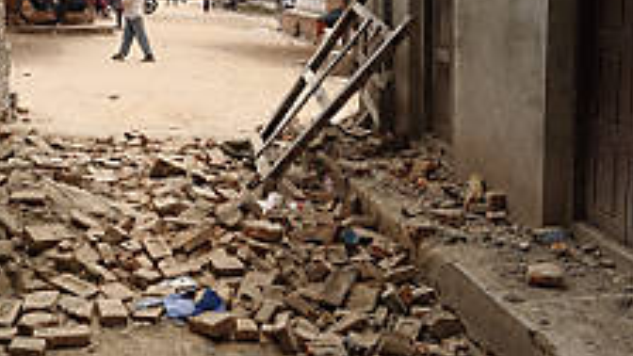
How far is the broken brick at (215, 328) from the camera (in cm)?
508.6
